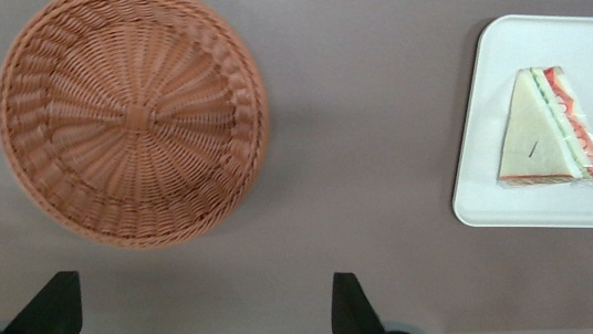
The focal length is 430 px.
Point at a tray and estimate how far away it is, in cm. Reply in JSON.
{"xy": [505, 204], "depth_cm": 55.5}
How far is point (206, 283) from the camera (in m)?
0.57
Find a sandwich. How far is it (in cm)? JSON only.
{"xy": [545, 128], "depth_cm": 46.8}
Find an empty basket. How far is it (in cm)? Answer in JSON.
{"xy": [134, 115], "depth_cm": 49.7}
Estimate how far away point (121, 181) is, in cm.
52.0
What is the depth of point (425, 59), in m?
0.51
